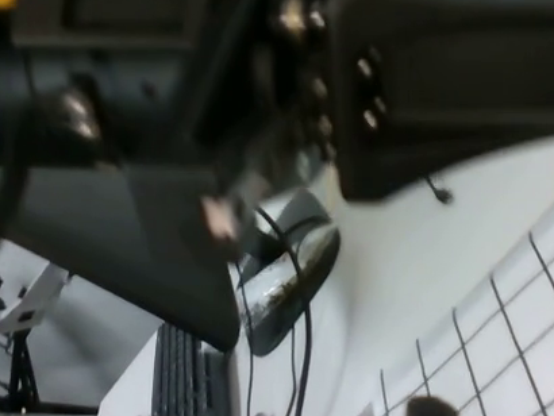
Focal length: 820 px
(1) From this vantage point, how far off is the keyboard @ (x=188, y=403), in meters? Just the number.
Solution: 1.02
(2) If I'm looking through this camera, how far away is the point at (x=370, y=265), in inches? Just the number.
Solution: 30
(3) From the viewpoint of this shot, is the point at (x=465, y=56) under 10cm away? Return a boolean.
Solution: False
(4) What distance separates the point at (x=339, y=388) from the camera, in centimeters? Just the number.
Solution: 70
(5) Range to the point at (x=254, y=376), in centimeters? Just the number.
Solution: 89
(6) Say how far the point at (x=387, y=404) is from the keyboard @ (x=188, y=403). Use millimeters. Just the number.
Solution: 456
